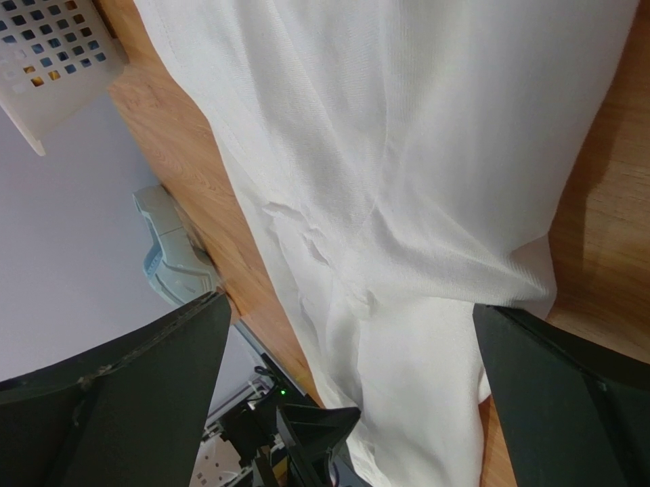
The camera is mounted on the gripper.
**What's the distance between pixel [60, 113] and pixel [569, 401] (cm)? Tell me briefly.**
Somewhere around 41.9 centimeters.

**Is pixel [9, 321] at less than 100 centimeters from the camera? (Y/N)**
Y

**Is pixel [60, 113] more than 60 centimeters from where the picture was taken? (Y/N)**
N

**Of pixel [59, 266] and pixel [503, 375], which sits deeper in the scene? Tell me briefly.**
It would be pixel [59, 266].

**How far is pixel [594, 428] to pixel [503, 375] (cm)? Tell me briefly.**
Estimated: 4.5 centimeters.

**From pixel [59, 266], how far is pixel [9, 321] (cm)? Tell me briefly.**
Looks like 11.9 centimeters.

